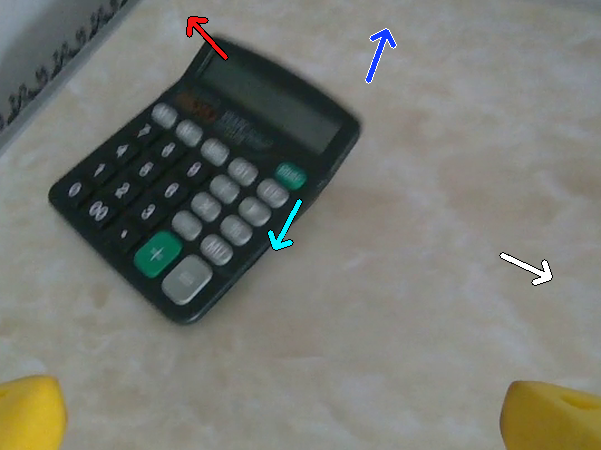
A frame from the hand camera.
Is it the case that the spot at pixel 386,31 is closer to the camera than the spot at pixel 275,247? no
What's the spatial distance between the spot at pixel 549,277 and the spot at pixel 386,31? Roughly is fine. about 0.23 m
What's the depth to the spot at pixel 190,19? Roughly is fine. about 0.36 m
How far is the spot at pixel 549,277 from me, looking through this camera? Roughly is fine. about 0.24 m
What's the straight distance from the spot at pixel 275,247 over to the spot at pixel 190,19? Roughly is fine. about 0.23 m
